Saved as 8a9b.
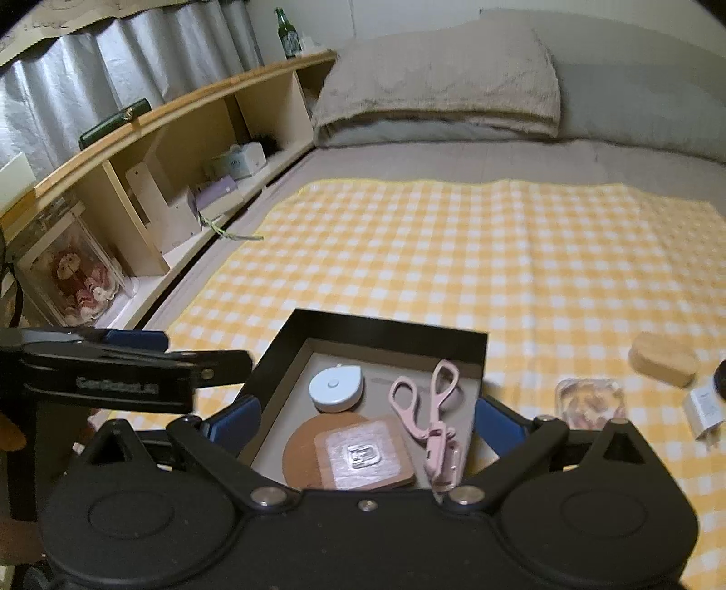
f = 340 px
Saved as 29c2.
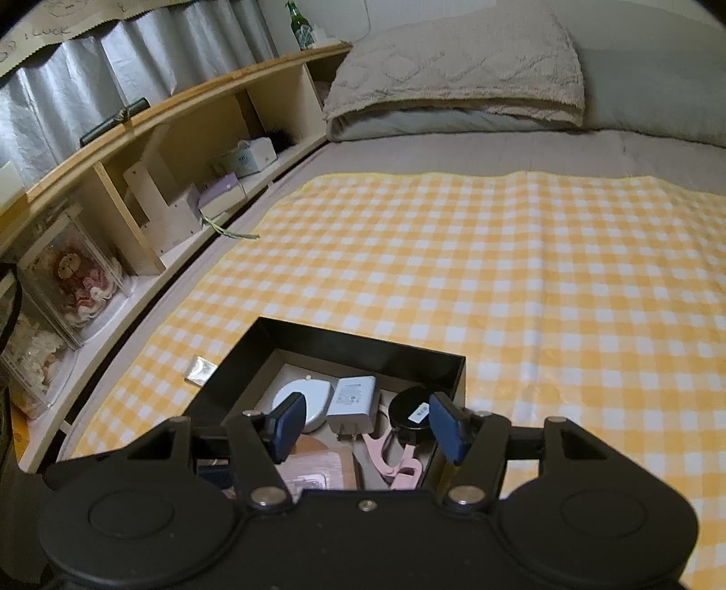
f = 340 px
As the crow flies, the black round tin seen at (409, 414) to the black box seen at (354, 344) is 3 inches.
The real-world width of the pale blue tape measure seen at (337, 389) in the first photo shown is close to 2 inches.
